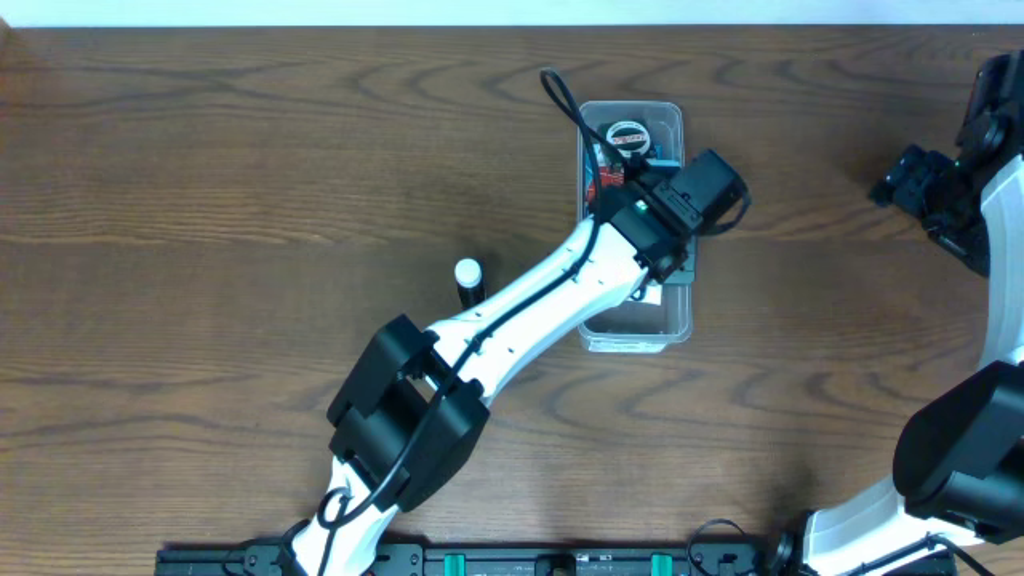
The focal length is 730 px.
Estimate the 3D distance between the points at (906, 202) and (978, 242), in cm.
7.3
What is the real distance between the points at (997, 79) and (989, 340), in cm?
26.2
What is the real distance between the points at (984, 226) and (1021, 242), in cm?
22.9
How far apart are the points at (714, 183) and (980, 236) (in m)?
0.286
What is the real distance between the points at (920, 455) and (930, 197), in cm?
30.9
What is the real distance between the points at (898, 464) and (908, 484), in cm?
2.5
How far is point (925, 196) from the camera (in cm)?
71.1
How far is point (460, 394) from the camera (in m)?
0.465
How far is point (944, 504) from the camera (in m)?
0.478
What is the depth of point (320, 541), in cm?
62.3
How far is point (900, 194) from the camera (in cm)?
71.7
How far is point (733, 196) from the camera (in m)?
0.640
